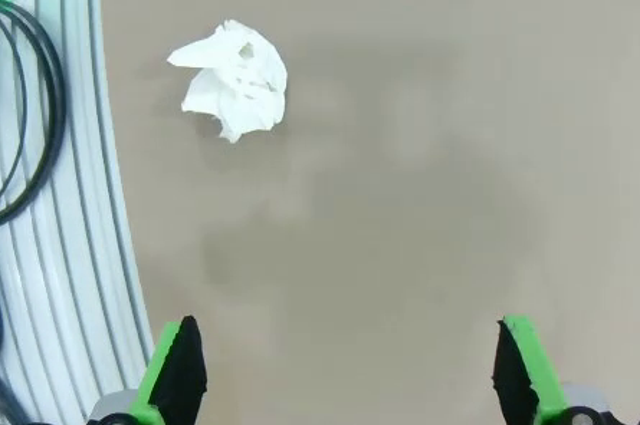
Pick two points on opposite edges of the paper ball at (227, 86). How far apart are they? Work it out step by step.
True size: about 5.1 cm
Opposite edges: (186, 111), (279, 57)
Size in the image = sqrt((279 - 186)^2 + (111 - 57)^2) = 108 px
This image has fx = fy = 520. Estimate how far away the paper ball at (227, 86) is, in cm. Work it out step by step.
Distance = focal length * true size / size in the image = 520 * 5.1 / 108 = 24.6 cm
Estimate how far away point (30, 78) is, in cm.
39.7
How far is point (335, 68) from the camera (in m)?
0.251
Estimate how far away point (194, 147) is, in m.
0.256
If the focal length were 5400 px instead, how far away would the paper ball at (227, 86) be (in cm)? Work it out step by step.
Distance = focal length * true size / size in the image = 5400 * 5.1 / 108 = 255.0 cm
